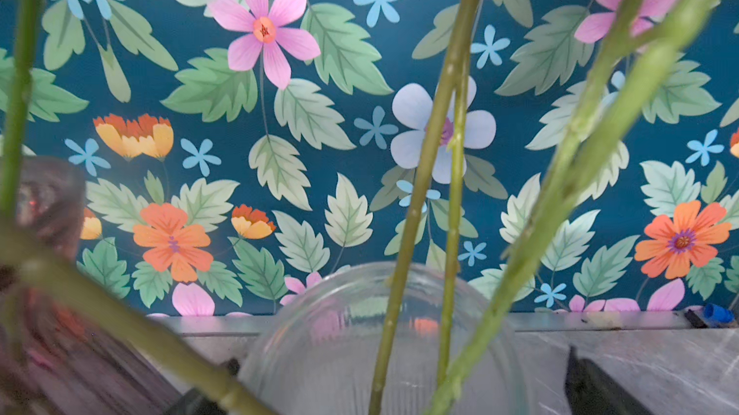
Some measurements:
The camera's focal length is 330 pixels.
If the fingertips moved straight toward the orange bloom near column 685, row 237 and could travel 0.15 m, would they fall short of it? Yes
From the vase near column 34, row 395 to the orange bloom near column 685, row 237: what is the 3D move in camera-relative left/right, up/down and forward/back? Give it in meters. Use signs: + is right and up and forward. (+0.397, +0.019, +0.214)
